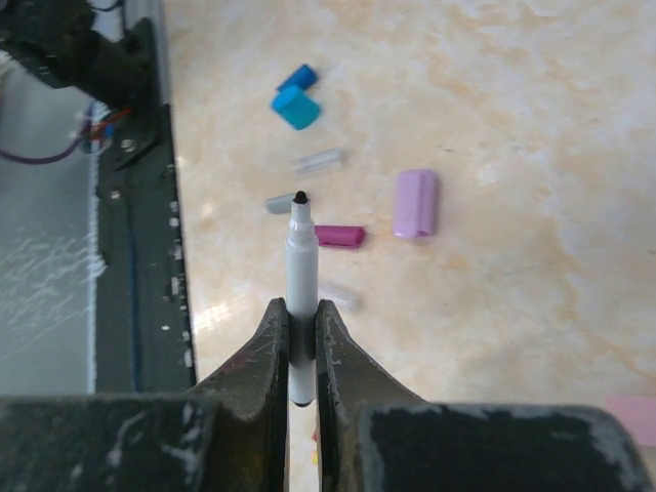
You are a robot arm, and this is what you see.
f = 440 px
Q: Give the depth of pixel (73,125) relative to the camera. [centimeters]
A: Roughly 55.8 cm.
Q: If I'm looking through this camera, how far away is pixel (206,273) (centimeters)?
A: Looks like 35.8 cm.
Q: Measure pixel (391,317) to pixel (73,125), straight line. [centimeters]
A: That's roughly 50.8 cm.
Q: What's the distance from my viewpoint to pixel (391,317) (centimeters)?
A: 26.3 cm or so.
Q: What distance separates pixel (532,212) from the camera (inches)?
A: Depth: 9.3 in.
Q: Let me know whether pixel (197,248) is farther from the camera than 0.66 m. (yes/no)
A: No
